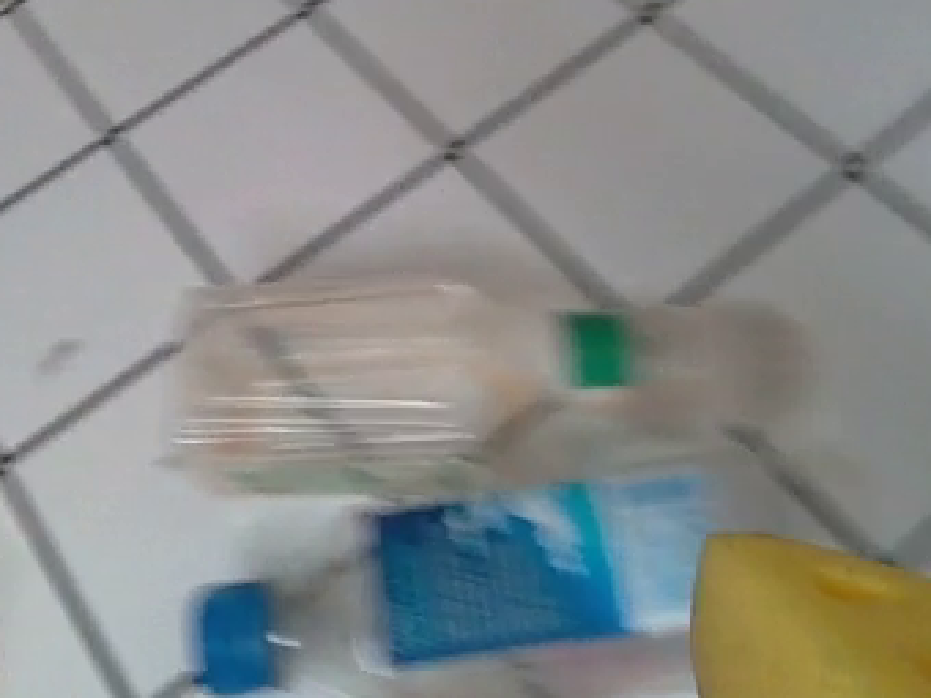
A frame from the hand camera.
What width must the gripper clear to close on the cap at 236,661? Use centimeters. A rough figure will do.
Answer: 2 cm
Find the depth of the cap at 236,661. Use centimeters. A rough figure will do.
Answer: 29 cm
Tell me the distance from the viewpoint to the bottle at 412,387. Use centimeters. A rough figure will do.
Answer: 31 cm
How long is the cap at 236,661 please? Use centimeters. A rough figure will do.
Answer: 3 cm
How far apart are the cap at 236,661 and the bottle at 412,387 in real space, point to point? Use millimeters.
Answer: 88 mm
